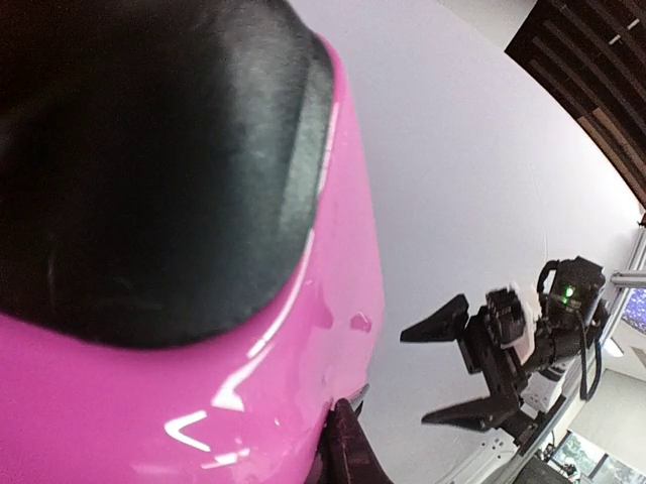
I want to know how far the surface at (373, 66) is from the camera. 568 mm
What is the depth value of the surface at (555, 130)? 567 mm
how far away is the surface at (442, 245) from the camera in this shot 551 mm
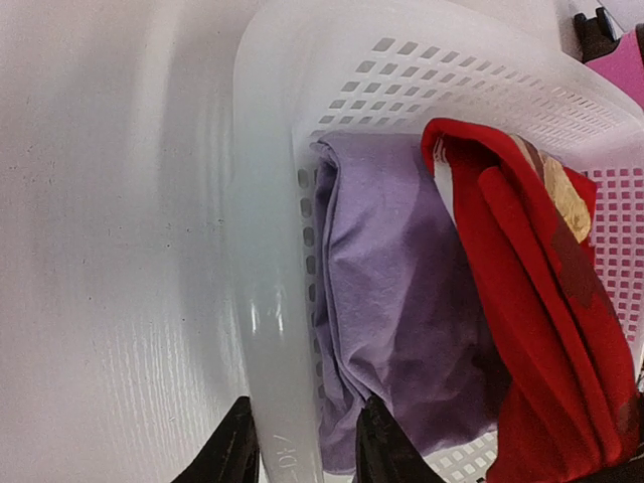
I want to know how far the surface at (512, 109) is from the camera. 163 mm
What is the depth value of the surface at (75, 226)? 148 mm
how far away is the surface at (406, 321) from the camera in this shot 185 mm
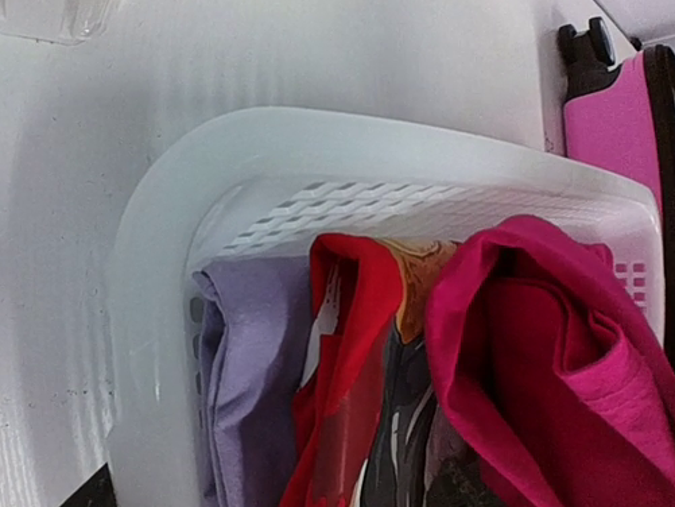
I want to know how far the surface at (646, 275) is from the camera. 271 mm
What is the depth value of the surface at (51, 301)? 150 mm
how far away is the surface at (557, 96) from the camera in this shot 400 mm
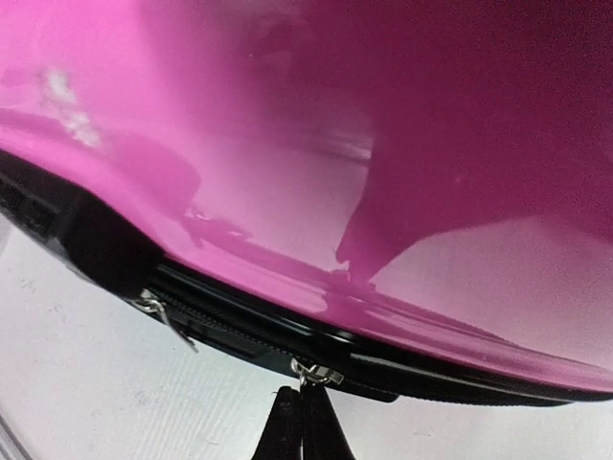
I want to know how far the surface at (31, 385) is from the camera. 209 mm
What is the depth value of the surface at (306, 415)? 75 mm
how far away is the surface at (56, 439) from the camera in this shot 189 mm
